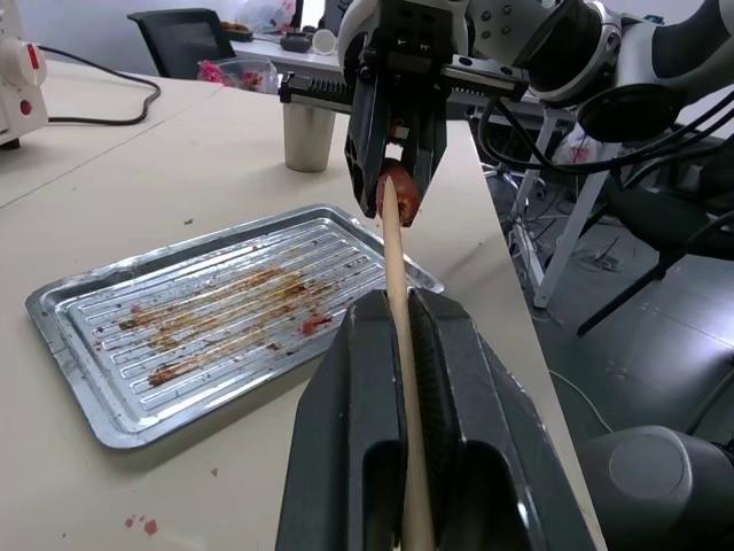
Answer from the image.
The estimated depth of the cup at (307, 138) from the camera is 18.5 in.
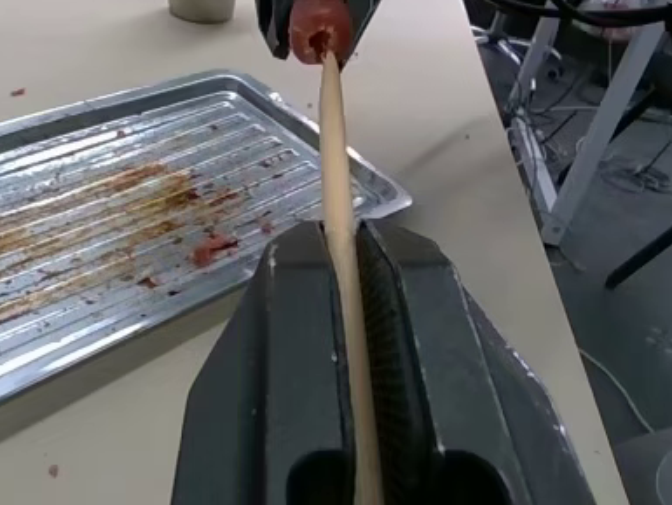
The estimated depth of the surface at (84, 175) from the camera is 11.8 in.
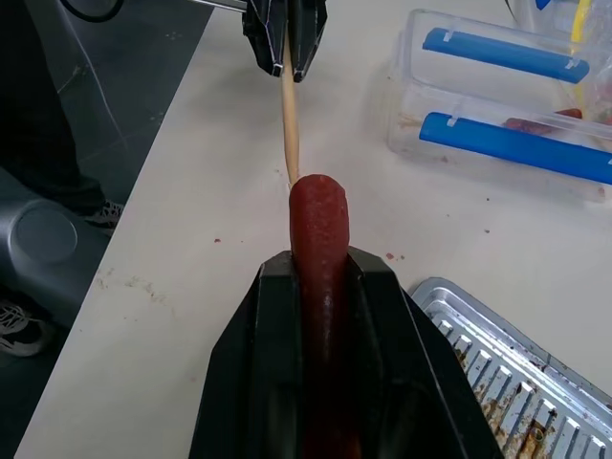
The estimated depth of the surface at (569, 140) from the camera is 10.5 in.
